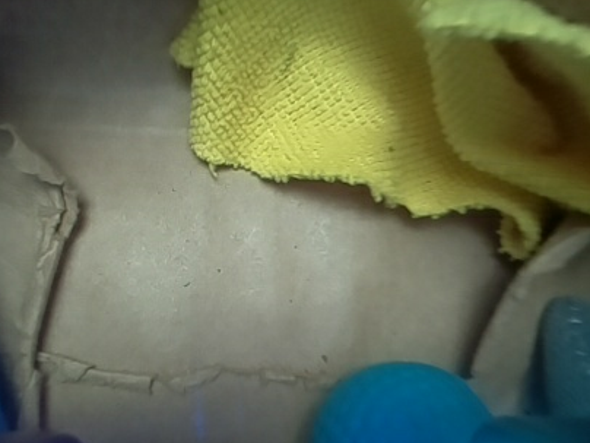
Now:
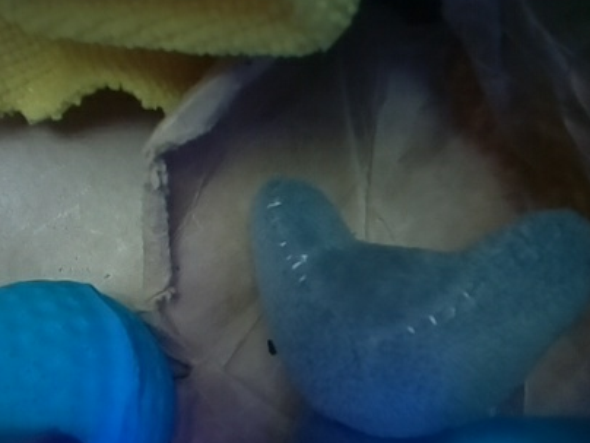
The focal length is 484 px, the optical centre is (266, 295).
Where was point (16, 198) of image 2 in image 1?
[372, 271]
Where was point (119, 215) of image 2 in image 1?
[442, 297]
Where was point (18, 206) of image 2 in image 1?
[372, 278]
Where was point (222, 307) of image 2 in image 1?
[505, 382]
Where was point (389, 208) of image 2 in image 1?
out of view
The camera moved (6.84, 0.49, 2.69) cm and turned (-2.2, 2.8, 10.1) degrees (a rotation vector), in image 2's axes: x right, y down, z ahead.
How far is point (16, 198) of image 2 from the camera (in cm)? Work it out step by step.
Same point in image 1: (372, 271)
Lens distortion: too large to triangulate
Depth by eye ≈ 9.4 cm
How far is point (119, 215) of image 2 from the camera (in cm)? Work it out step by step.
Same point in image 1: (442, 297)
Lens distortion: small
With the camera's turn undone = (442, 297) rotated by (2.2, -2.8, -10.1) degrees = (412, 250)
Shift in x = 412 − 119 = 293 px
Pixels from centre = 412 − 266 = 146 px
Depth = (focal length × move right − pixels from centre × move ahead) / shift = (484 × 6.84 − 146 × 2.69) / 293 = (3310.56 − 392.74) / 293 = 2917.82 / 293 = 10.0 cm
